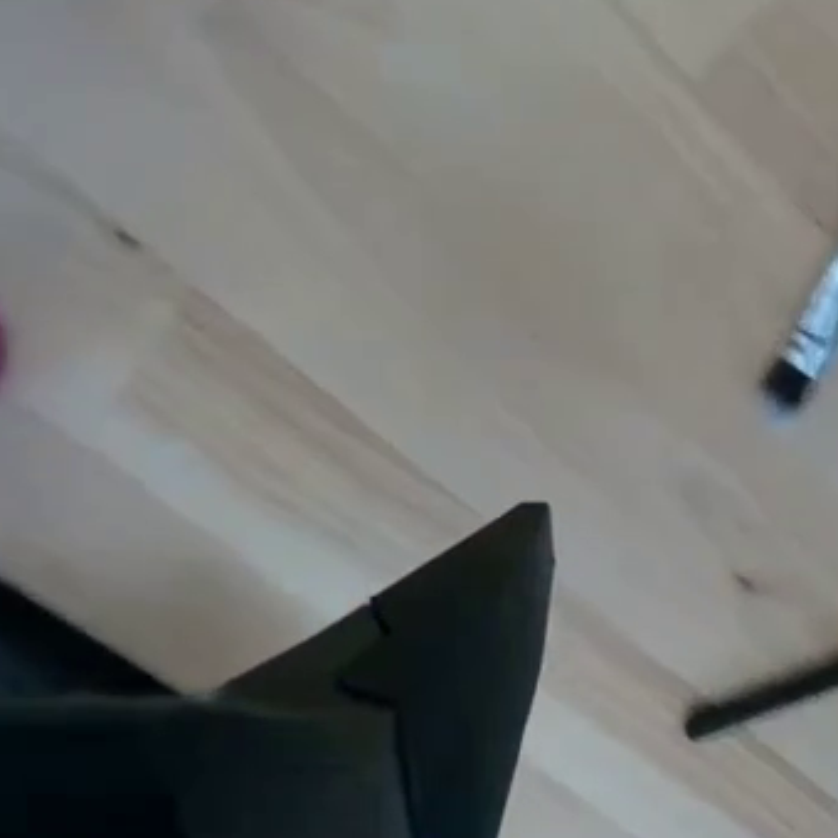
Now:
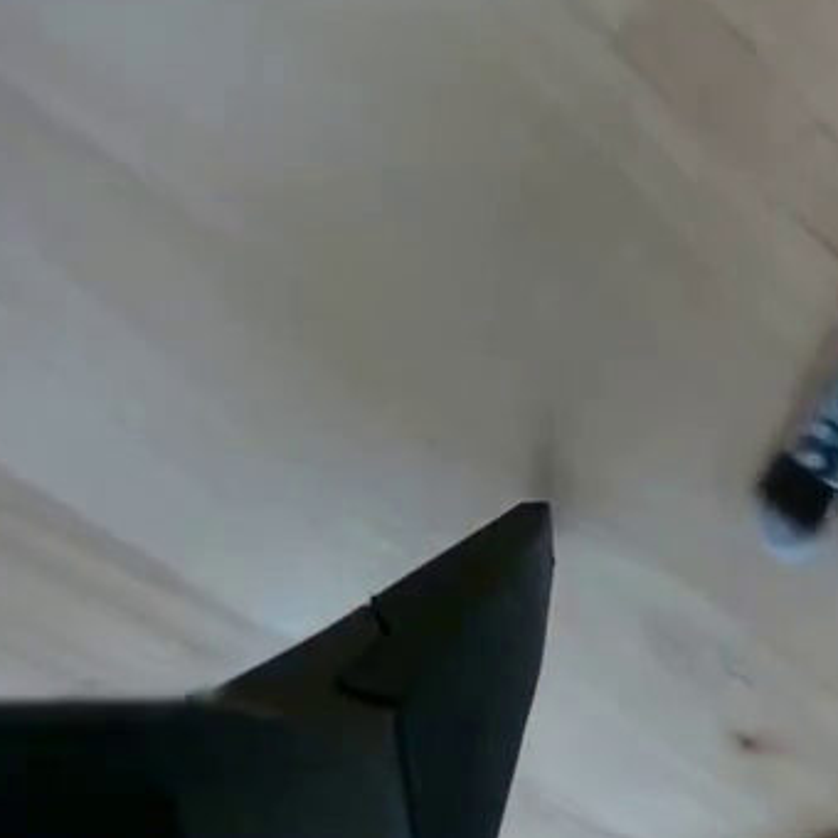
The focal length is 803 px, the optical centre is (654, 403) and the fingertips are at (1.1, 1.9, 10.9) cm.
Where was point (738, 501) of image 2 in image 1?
[745, 388]
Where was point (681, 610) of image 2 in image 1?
[700, 470]
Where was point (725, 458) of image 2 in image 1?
[734, 356]
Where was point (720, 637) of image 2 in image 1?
[730, 493]
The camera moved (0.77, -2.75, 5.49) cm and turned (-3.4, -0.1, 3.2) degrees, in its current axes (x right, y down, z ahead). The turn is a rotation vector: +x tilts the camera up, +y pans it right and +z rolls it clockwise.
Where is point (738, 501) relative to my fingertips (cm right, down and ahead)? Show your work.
Same point in image 1: (745, 388)
Lens distortion: small
With the camera's turn undone = (745, 388) rotated by (3.4, 0.1, -3.2) degrees = (744, 335)
Shift in y = 335 - 501 = -166 px
Pixels from centre = 335 - 403 = -68 px
Depth = (focal length × move down - pixels from centre × move ahead) / shift = (803 × (-2.75) - (-68) × 5.49) / (-166) = (-2208.25 - (-373.32)) / (-166) = -1834.93 / (-166) = 11.1 cm
Right of the camera = (x - centre x) × depth / focal length = (738 - 654) × 11.1 / 803 = 1.2 cm
Down from the camera = (y - centre y) × depth / focal length = (501 - 403) × 11.1 / 803 = 1.4 cm
Offset = (right, down, depth) - fingertips = (1.2, 1.4, 11.1) - (1.1, 1.9, 10.9) = (0.1, -0.5, 0.2) cm
Would the fingertips close on that exact spot? yes
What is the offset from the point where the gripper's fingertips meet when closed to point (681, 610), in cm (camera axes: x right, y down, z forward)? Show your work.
Same point in image 1: (700, 470)
Lens distortion: small
With the camera's turn undone = (700, 470) rotated by (3.4, 0.1, -3.2) degrees = (704, 420)
Shift in y = 420 - 610 = -190 px
Pixels from centre = 420 - 403 = 17 px
Depth = (focal length × move down - pixels from centre × move ahead) / shift = (803 × (-2.75) - 17 × 5.49) / (-190) = (-2208.25 - 93.33) / (-190) = -2301.58 / (-190) = 12.1 cm
Right of the camera = (x - centre x) × depth / focal length = (681 - 654) × 12.1 / 803 = 0.4 cm
Down from the camera = (y - centre y) × depth / focal length = (610 - 403) × 12.1 / 803 = 3.1 cm
Offset = (right, down, depth) - fingertips = (0.4, 3.1, 12.1) - (1.1, 1.9, 10.9) = (-0.7, 1.2, 1.2) cm
Would the fingertips close on that exact spot? maybe
